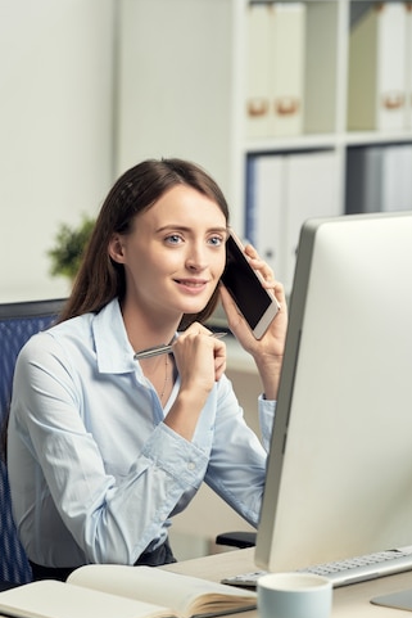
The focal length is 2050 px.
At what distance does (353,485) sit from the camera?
213 cm

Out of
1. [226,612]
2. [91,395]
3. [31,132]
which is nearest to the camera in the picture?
[226,612]

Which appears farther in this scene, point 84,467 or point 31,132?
point 31,132

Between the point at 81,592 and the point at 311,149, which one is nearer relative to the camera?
the point at 81,592

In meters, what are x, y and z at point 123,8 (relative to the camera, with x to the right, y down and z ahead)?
(-0.22, -0.81, 5.50)

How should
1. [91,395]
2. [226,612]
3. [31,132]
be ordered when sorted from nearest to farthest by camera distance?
[226,612], [91,395], [31,132]

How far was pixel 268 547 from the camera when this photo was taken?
80.7 inches

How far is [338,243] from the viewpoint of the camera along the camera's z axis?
202cm

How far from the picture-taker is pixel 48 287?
17.8 feet

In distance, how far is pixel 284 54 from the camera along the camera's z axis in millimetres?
5556

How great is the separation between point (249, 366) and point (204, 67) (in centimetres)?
111

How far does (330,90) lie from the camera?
579cm

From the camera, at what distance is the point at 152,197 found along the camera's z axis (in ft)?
9.37

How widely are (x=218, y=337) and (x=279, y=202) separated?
2821mm

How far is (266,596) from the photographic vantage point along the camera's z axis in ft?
6.36

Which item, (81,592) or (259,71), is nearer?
(81,592)

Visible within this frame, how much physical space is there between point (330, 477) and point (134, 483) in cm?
47

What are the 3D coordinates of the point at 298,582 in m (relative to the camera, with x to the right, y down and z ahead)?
(0.09, 0.26, 1.99)

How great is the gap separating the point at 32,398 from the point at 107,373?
16cm

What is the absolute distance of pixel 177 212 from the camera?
2.84 m

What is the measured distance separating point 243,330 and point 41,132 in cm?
250

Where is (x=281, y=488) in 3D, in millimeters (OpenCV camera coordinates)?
(75, 178, 2031)

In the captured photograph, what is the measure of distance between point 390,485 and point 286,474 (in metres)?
0.19
